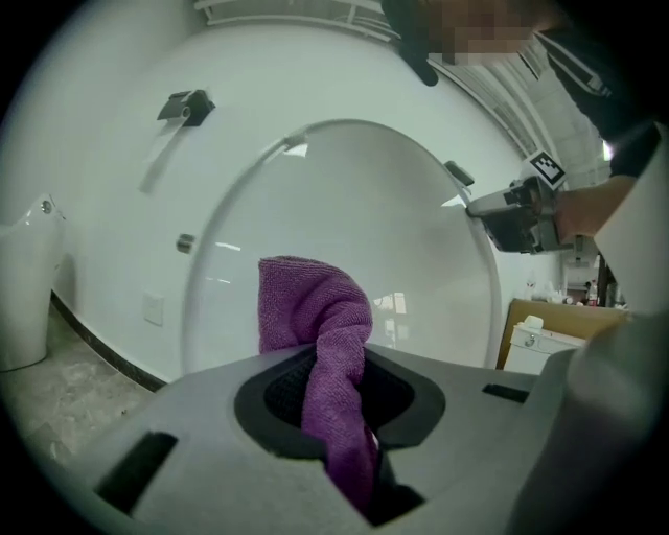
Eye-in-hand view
### So how far away from us is the point at (424,212) in this picture?
Maybe 20 centimeters.

### How far from the camera would you say the point at (344,173) is?
The camera is 17 centimeters from the point at (344,173).

### What's the distance from my viewpoint to the point at (343,177)?
Roughly 17 centimeters.

### Is the cloth seen at (314,304) nearer than 13 centimeters to the camera or not? Write 1 for yes and 0 for no.
1

### How far is the point at (245,157) from the glossy lid seen at (418,231)?
Somewhere around 52 centimeters.

### how far away is the point at (343,177) from the cloth seen at (314,304)
I'd say 15 centimeters.

